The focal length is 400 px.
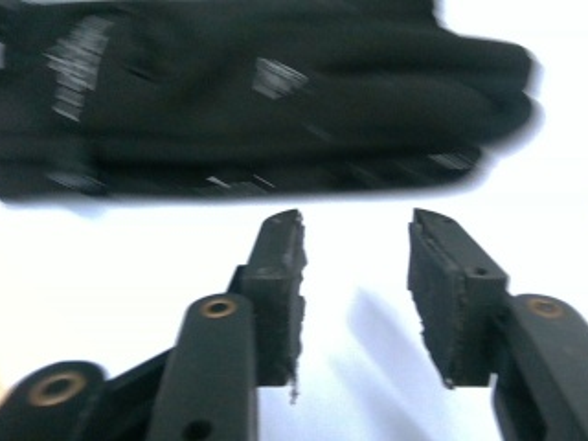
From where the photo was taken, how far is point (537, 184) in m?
0.146

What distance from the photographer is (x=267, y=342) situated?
0.077 metres

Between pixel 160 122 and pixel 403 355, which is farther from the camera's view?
pixel 160 122

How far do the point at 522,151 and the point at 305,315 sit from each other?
10.9 cm

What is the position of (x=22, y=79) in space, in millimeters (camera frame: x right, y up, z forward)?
(-111, 58, 172)

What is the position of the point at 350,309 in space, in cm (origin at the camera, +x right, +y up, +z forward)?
(1.9, -2.9, 13.1)

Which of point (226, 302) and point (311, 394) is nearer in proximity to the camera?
point (226, 302)

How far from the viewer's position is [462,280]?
0.071m

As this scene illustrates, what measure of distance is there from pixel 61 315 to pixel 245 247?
0.067 meters

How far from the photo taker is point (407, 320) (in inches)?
4.98

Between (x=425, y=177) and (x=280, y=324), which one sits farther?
(x=425, y=177)

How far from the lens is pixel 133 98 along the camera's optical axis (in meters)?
0.158

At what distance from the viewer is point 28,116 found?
169mm

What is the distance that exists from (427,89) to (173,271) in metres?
0.114

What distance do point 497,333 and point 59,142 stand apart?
0.557ft

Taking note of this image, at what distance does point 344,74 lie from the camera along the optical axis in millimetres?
147

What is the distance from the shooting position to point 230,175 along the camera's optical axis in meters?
0.161
